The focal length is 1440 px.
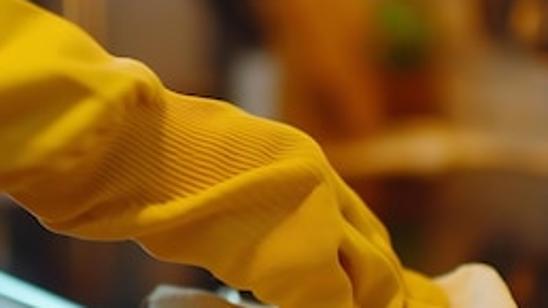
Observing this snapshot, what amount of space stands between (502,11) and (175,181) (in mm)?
939

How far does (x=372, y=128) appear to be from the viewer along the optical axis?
5.35 ft

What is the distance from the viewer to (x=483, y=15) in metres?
1.53

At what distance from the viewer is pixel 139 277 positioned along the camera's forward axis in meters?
0.97

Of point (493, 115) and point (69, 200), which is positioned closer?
point (69, 200)

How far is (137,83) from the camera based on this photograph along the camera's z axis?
0.58 meters

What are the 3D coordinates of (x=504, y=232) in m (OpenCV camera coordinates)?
(0.18, 0.06, 1.16)

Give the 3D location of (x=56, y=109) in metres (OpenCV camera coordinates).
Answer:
(-0.08, -0.02, 0.56)

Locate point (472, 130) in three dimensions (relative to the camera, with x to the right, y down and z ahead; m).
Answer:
(0.22, -0.03, 1.62)

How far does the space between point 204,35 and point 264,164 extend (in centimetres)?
131

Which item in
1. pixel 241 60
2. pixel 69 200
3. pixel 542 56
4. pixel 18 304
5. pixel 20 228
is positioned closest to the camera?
pixel 69 200

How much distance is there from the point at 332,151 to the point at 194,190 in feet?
3.24

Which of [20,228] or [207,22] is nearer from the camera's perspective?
[20,228]

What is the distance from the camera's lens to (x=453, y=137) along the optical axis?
1642 millimetres

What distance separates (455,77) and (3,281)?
0.84 meters

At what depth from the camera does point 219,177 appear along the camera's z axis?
623 millimetres

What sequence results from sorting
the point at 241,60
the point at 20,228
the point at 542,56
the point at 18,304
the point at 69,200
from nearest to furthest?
the point at 69,200, the point at 18,304, the point at 20,228, the point at 542,56, the point at 241,60

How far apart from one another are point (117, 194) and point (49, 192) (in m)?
0.03

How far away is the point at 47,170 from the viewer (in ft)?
1.83

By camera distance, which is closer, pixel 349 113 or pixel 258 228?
pixel 258 228

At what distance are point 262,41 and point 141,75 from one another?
1160 millimetres

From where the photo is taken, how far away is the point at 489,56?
1574 millimetres

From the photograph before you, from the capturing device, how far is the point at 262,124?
2.12ft
